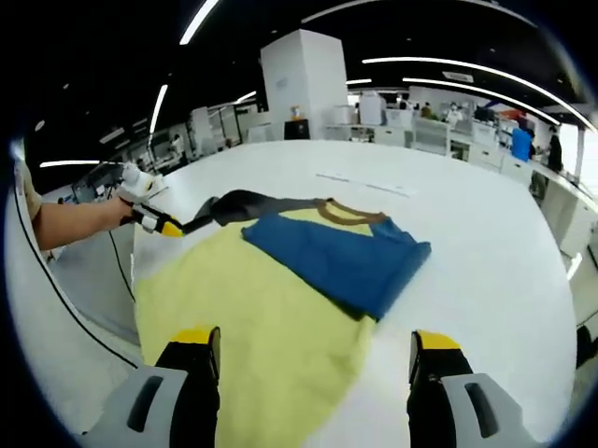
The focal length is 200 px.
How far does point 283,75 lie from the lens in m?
2.342

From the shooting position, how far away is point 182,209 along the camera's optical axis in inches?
21.29

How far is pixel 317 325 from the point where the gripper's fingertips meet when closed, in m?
0.071

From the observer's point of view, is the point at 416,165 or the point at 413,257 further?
the point at 416,165

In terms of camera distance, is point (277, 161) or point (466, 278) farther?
point (277, 161)

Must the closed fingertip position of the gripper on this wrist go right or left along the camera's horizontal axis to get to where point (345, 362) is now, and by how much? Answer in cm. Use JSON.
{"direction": "right", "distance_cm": 2.1}

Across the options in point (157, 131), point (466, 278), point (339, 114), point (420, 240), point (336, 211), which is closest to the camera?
point (466, 278)

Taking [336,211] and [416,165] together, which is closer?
[336,211]

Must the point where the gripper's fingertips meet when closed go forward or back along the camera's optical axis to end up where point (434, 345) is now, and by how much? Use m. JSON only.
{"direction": "back", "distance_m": 0.056}

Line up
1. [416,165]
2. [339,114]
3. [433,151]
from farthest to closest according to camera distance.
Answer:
[339,114] > [433,151] > [416,165]

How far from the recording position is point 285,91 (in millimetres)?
2516

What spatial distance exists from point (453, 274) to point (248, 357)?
26.9 centimetres

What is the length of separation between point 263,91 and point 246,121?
6.519 ft

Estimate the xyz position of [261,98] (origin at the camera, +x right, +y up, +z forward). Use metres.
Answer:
(-0.900, 2.626, 2.919)

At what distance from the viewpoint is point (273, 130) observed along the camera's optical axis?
304.5 centimetres

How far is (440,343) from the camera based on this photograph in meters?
0.072

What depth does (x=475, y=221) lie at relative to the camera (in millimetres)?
299

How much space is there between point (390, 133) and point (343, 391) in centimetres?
247.6

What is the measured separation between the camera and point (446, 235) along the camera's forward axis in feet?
0.921

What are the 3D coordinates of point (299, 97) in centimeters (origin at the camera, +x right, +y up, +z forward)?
(-15.4, 215.1, 243.4)

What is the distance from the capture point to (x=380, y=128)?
200.3 centimetres

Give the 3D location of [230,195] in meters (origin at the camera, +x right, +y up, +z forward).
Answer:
(-0.191, 0.107, 0.444)

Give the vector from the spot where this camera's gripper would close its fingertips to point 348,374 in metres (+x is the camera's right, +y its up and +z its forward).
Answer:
(0.023, -0.063, 0.015)

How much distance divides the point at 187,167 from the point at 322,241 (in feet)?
5.428

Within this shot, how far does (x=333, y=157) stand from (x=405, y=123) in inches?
74.15

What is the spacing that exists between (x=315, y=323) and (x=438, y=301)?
0.145 meters

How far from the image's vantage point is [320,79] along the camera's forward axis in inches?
91.38
